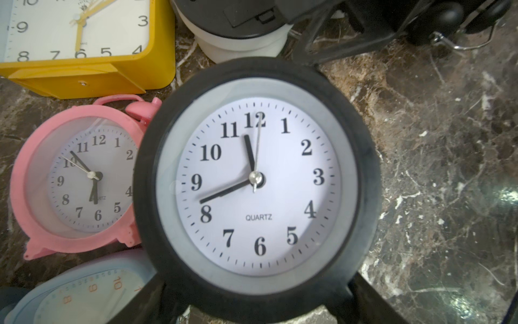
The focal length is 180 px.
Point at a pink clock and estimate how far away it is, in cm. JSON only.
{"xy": [74, 163], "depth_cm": 14.9}
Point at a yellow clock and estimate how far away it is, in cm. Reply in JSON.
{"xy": [79, 49], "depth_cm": 16.3}
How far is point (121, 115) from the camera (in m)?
0.143
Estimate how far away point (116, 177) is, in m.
0.149
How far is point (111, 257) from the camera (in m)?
0.129
